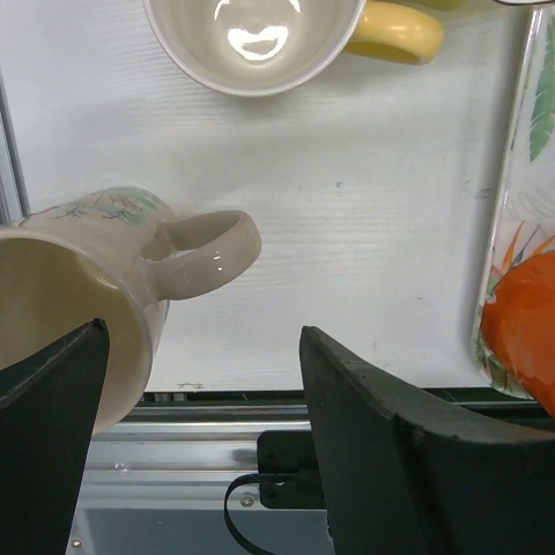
What forward advance puts the fingertips level with the orange mug near [535, 312]? Use a full sentence.
=> In the gripper's forward direction, the gap from the tips to the orange mug near [535, 312] measures 2.6 in.
How far forward until the jaws are level with the leaf-patterned tray near [540, 216]? Use a full sentence.
=> Ignoring sideways offset, the leaf-patterned tray near [540, 216] is ahead of the fingertips along the gripper's axis by 4.8 in.
Work out how far the gripper fingertips are from the yellow handle near [392, 31]. Use a full sentence.
=> The gap from the gripper tips to the yellow handle near [392, 31] is around 5.2 in.
